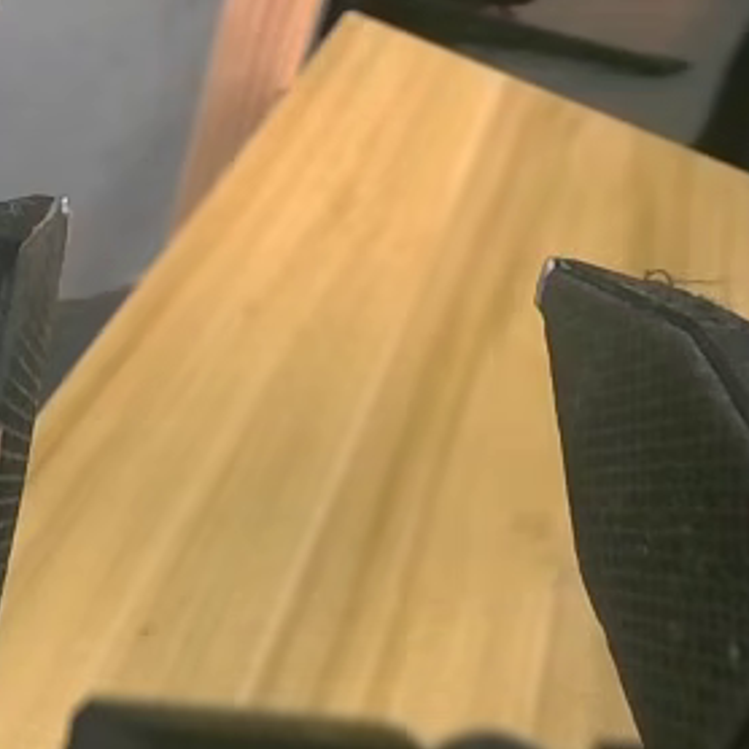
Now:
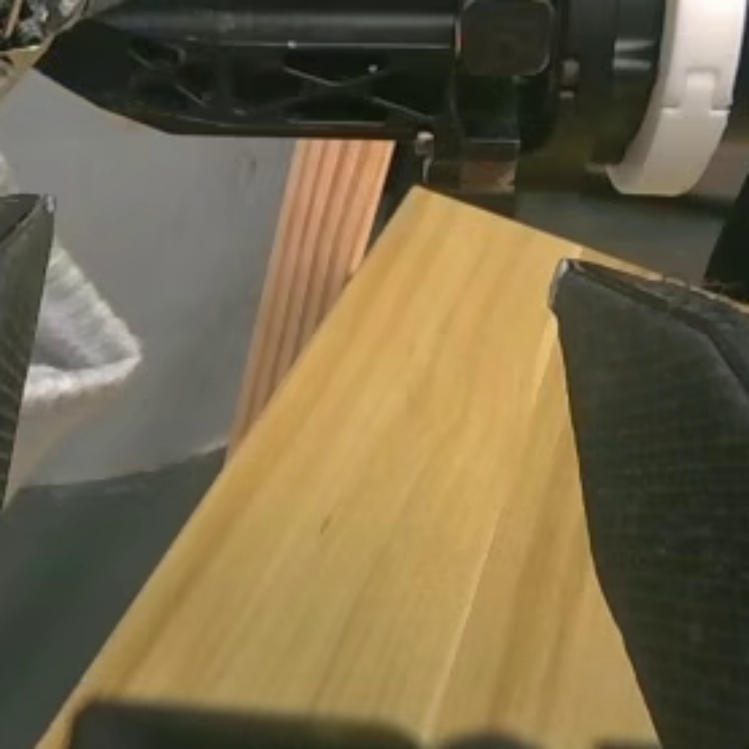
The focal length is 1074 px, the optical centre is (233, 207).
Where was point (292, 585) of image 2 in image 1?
[220, 357]
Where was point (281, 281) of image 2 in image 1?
[217, 95]
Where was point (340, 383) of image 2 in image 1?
[271, 186]
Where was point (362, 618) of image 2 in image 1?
[283, 384]
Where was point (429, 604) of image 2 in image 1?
[345, 374]
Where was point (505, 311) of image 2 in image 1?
[429, 127]
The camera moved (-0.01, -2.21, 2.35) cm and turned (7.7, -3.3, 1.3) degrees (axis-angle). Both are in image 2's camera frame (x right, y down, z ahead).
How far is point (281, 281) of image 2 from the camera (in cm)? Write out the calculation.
In image 1: (217, 95)
Lens distortion: small
Corrected for the turn = (217, 95) rotated by (-7.7, 3.3, -1.3) degrees = (278, 239)
Disparity in y = 239 - 281 = -42 px
Pixels from centre = 239 - 207 = 32 px
Depth = (focal length × move down - pixels from centre × move ahead) / disparity = (1074 × (-2.21) - 32 × 2.35) / (-42) = (-2373.54 - 75.2) / (-42) = -2448.74 / (-42) = 58.3 cm
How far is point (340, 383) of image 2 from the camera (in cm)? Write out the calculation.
In image 1: (271, 186)
Lens distortion: small
Corrected for the turn = (271, 186) rotated by (-7.7, 3.3, -1.3) degrees = (335, 330)
Disparity in y = 330 - 383 = -53 px
Pixels from centre = 330 - 207 = 123 px
Depth = (focal length × move down - pixels from centre × move ahead) / disparity = (1074 × (-2.21) - 123 × 2.35) / (-53) = (-2373.54 - 289.05) / (-53) = -2662.59 / (-53) = 50.2 cm
